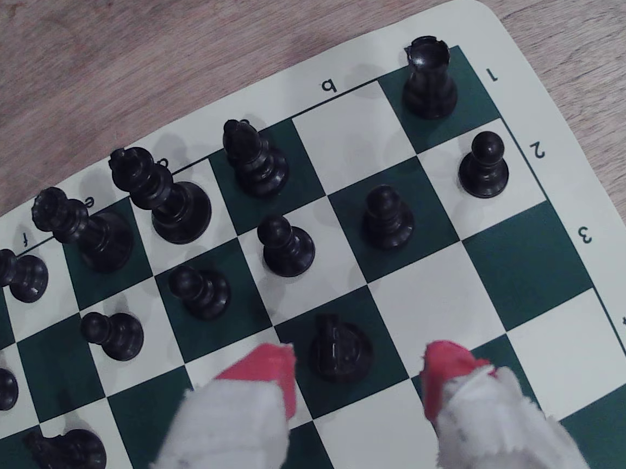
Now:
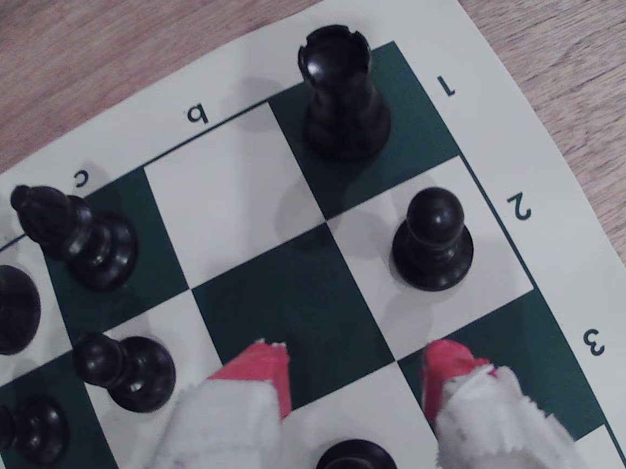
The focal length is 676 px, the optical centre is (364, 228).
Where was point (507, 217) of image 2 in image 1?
[529, 156]
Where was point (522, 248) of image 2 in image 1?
[539, 175]
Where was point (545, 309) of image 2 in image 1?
[554, 213]
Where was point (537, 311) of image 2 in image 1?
[548, 214]
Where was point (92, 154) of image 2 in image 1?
[252, 109]
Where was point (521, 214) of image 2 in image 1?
[538, 154]
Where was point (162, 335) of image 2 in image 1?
[306, 225]
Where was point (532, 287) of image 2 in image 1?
[545, 199]
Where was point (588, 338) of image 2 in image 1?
[581, 232]
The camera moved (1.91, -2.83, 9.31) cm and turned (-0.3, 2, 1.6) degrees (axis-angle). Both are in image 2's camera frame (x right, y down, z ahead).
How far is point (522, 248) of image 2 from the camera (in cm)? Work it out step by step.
In image 1: (539, 175)
Lens distortion: small
Corrected for the turn = (539, 175) rotated by (0.3, -2, -1.6) degrees = (513, 167)
Parallax in y = 167 - 248 = -81 px
Pixels from centre = 167 - 228 = -61 px
Depth = (focal length × move down - pixels from centre × move ahead) / parallax = (676 × (-2.83) - (-61) × 9.31) / (-81) = (-1913.08 - (-567.91)) / (-81) = -1345.17 / (-81) = 16.6 cm
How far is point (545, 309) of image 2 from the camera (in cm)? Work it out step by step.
In image 1: (554, 213)
Lens distortion: too large to triangulate
Depth ≈ 15.3 cm
